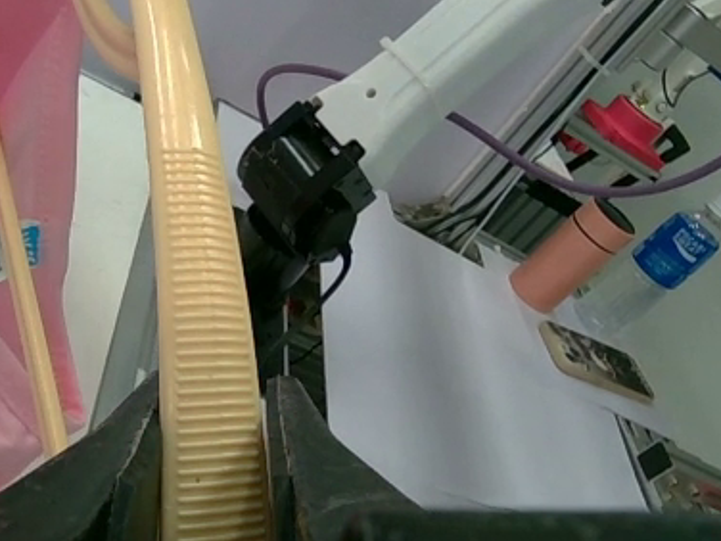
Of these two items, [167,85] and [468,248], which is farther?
[468,248]

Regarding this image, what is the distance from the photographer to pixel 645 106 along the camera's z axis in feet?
4.99

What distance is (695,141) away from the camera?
74.27 inches

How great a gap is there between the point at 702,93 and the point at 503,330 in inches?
52.90

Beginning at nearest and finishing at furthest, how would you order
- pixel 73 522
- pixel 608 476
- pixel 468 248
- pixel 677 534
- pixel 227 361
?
pixel 677 534 → pixel 73 522 → pixel 227 361 → pixel 608 476 → pixel 468 248

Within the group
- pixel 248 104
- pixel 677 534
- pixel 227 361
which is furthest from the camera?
pixel 248 104

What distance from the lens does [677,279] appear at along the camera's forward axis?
91.7cm

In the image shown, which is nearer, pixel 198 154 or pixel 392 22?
pixel 198 154

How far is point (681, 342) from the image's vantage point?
2.17 meters

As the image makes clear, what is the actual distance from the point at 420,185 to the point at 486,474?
37.7cm

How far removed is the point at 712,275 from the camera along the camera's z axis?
215.3 cm

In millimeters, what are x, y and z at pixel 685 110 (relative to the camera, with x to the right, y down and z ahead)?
(764, -378, 1929)

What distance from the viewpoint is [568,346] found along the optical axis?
88.3cm

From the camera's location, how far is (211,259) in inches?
4.69

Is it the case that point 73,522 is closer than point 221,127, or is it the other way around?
point 73,522

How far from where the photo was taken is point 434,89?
495mm

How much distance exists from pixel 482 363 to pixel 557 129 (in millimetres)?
264

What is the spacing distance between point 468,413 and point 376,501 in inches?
23.78

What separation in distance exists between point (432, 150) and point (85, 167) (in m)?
0.41

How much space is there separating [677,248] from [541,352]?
0.643 ft

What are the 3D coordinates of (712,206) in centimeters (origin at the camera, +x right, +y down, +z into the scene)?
(38.0, -6.9, 88.5)

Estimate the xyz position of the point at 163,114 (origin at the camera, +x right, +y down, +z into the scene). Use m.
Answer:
(-0.034, -0.027, 0.128)

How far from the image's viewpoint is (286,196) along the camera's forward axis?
500 mm
